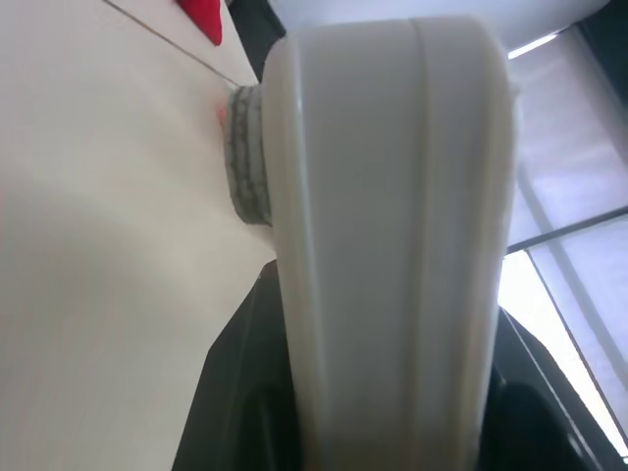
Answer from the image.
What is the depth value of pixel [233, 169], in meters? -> ~0.063 m
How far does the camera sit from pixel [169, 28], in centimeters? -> ~30.9 cm
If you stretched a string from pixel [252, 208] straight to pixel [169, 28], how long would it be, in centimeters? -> ~31.3 cm
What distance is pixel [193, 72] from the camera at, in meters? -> ~0.321 m
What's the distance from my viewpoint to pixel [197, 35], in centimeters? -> ~36.7 cm
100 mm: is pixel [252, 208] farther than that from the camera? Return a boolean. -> false
